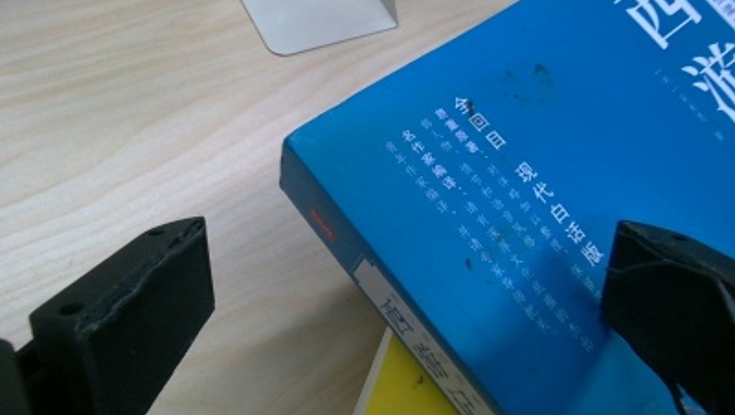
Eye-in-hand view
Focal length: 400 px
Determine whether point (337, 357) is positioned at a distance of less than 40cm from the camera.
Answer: yes
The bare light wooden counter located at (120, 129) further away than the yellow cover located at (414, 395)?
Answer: yes
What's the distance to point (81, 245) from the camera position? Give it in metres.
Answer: approximately 0.167m
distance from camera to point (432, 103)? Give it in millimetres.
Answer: approximately 97mm
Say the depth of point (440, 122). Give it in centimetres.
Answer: approximately 9.6cm
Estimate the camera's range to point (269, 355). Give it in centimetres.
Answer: approximately 16.5cm
